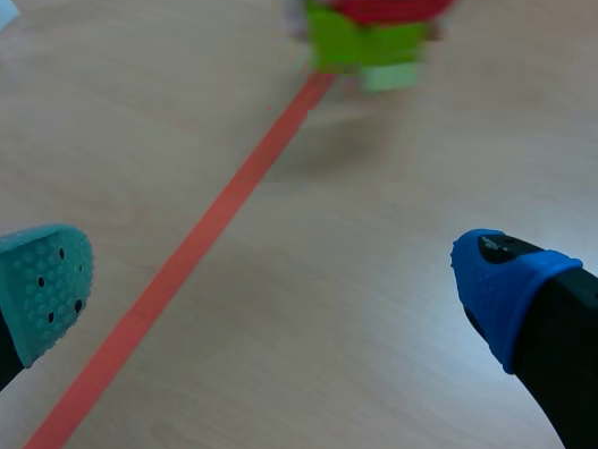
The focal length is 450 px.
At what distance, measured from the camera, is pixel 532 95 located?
1.111 ft

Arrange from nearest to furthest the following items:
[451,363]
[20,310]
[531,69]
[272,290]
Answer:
[20,310], [451,363], [272,290], [531,69]

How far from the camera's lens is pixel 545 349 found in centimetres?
8.3

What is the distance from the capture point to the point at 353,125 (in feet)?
1.148

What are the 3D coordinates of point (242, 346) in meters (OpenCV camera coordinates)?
(-0.035, 0.076, 0.275)

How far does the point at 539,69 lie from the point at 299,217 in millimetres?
230

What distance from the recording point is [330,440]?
0.793 ft

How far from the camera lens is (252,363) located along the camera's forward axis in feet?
0.883

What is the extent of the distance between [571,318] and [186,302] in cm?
25.4

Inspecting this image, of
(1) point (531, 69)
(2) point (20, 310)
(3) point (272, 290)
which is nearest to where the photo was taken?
(2) point (20, 310)

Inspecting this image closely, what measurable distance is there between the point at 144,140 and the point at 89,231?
0.294 ft

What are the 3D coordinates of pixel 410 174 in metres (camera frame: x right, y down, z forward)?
(0.081, -0.036, 0.320)

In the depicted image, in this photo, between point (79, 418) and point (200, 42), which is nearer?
point (79, 418)

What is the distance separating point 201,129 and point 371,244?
0.571ft

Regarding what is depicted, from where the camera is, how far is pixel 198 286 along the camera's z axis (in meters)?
0.300

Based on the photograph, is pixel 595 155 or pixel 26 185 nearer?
pixel 595 155

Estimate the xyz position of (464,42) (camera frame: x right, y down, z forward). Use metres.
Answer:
(0.142, -0.156, 0.377)

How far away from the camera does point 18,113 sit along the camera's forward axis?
40.9cm

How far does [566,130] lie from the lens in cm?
31.9

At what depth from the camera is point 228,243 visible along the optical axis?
313mm

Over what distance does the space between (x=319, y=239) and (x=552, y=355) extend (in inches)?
8.92

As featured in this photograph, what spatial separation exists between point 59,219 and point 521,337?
342 millimetres

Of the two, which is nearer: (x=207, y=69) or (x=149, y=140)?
(x=149, y=140)
